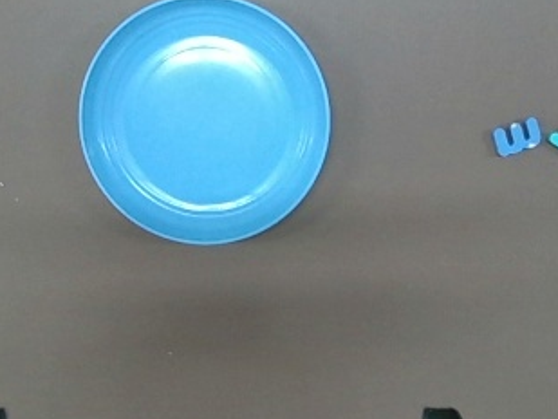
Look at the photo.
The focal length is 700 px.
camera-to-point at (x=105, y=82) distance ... 544 mm.
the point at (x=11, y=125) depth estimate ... 567 mm.
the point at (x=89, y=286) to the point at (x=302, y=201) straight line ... 195 mm.
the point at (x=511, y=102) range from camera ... 569 mm.
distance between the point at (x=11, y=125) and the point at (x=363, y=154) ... 291 mm.
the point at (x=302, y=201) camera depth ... 584 mm.
